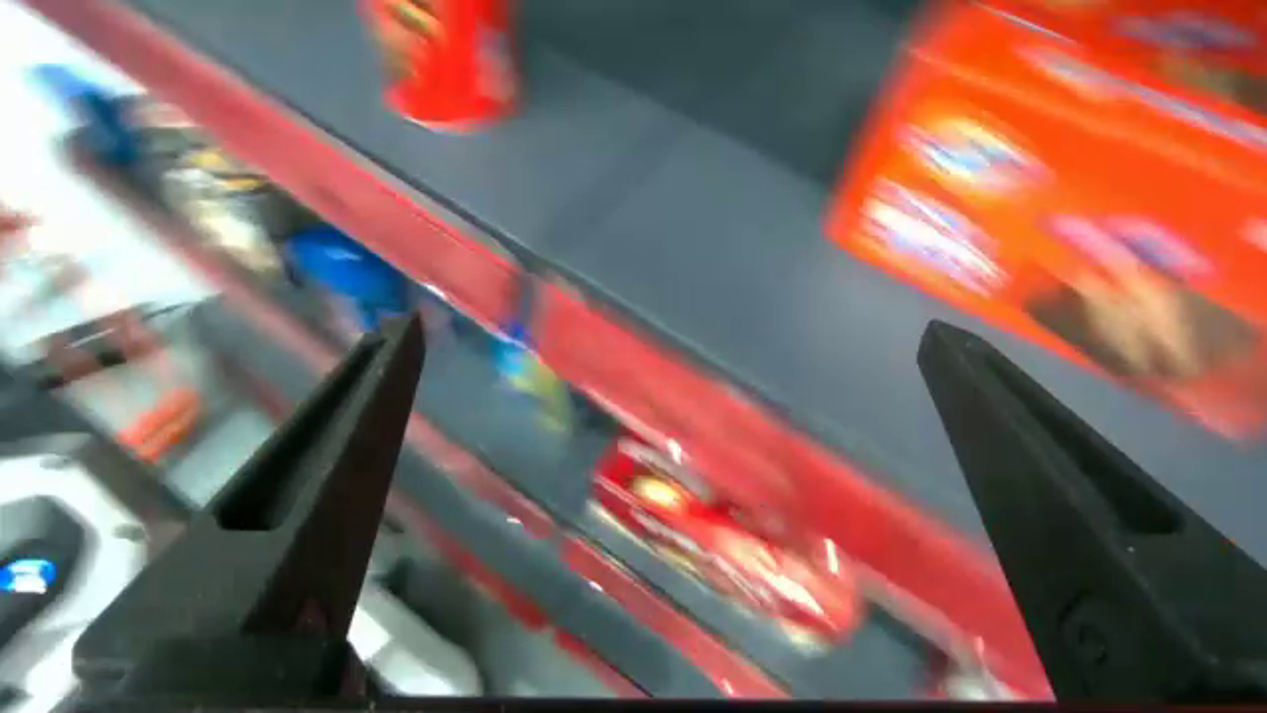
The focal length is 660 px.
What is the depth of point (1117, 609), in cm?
7.3
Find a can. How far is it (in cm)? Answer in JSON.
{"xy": [442, 38], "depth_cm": 29.6}
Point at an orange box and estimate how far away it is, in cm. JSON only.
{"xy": [1054, 189], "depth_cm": 24.9}
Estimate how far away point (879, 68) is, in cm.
38.5
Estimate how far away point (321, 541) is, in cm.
7.8
